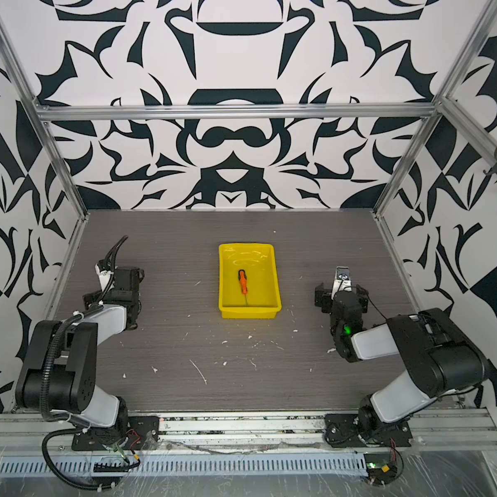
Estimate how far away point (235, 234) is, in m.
1.22
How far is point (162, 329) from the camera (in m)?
0.93
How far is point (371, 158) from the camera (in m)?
1.11
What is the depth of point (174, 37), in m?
0.81
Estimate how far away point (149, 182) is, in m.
1.18
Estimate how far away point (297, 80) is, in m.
0.90
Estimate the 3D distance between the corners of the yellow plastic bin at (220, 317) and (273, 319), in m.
0.16
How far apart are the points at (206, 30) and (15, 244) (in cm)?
77.0
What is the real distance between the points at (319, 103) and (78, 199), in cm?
93.0
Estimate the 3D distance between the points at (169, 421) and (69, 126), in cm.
91.4
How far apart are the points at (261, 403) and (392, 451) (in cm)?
31.0
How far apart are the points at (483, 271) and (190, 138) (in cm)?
89.7
